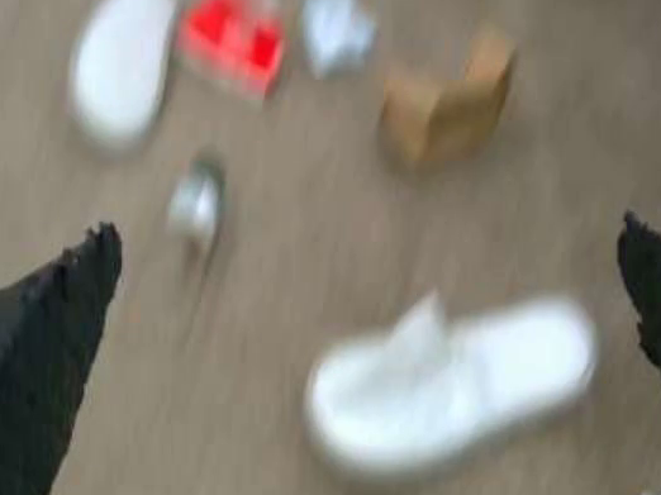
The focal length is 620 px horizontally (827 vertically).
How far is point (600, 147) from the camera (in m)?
0.766
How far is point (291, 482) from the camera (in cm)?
51.2
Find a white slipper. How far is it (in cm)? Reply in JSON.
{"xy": [400, 401], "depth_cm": 51.5}
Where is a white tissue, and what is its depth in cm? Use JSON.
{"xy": [337, 28], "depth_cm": 84.3}
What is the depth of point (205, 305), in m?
0.608
